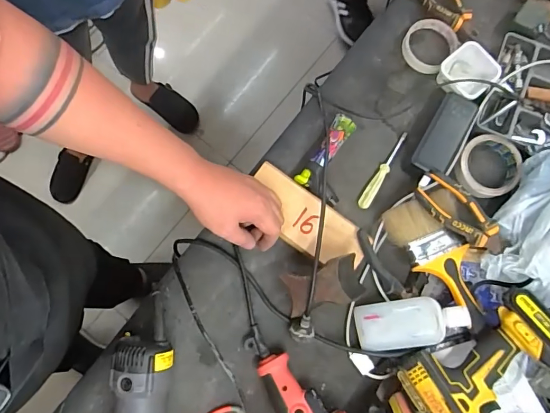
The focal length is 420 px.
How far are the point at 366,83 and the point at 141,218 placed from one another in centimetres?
93.3

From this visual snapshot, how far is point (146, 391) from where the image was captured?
0.519 metres

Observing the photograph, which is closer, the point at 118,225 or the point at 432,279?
the point at 432,279

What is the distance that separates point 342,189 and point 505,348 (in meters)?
0.298

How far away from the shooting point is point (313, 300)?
0.541 m

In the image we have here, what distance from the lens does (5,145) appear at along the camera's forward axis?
1.378 meters

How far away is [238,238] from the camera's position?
1.801 feet

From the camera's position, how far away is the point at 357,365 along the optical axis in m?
0.583

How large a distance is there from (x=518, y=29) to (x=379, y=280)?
461 millimetres

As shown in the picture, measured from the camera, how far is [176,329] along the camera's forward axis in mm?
606

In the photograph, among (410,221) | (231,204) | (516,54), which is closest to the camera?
(231,204)

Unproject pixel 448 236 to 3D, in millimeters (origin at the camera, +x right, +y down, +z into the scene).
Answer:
(247, 43, 595)

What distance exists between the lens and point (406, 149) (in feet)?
2.141

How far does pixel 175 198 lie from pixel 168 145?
940mm

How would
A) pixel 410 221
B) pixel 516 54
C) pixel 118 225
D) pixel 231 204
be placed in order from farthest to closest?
1. pixel 118 225
2. pixel 516 54
3. pixel 410 221
4. pixel 231 204

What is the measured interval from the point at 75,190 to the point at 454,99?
1165 millimetres

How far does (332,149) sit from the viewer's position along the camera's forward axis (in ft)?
2.037

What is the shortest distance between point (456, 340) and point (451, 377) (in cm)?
6.6

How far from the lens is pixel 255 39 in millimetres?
1599

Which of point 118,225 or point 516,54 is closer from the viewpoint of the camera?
point 516,54

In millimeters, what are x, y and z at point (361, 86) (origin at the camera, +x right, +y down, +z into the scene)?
(140, -194, 674)

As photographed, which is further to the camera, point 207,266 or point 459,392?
point 207,266

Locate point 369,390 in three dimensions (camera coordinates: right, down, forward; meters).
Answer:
(0.135, 0.262, 0.596)
